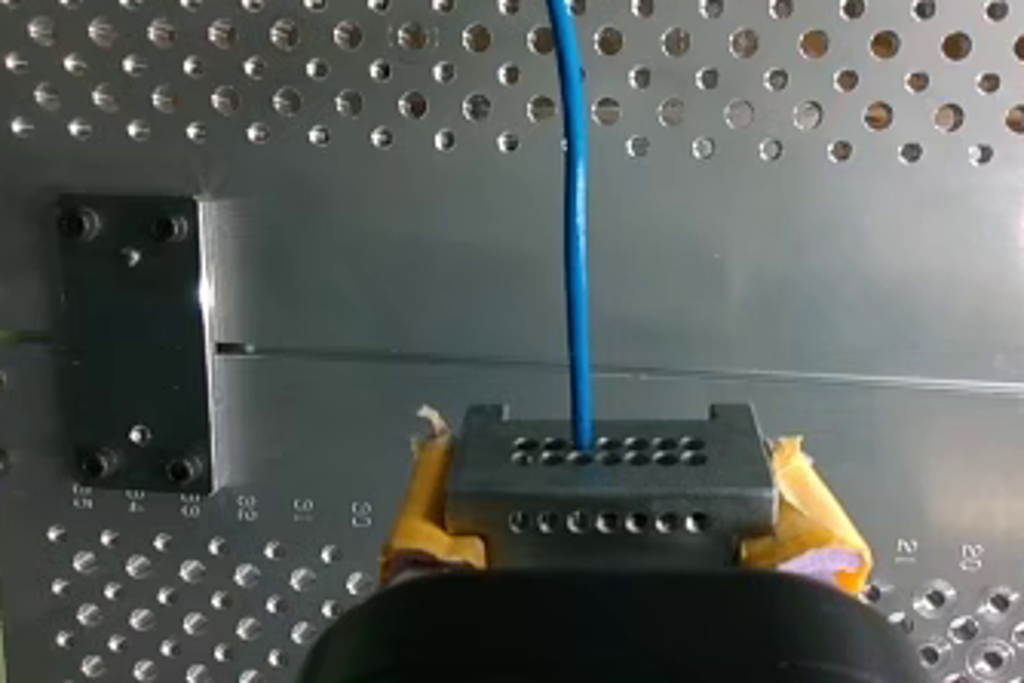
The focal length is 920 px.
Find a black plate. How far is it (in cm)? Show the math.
Location: (130, 341)
Edge pixels: (133, 197), (133, 488)
Span in pixels = 488 - 197 = 291 px
Actual span ≈ 9.8 cm
Depth = focal length * actual span / span in pixels = 920 * 9.8 / 291 = 31.0 cm
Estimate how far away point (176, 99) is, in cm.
29.5
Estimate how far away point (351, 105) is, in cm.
29.0
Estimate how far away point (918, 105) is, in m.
0.270
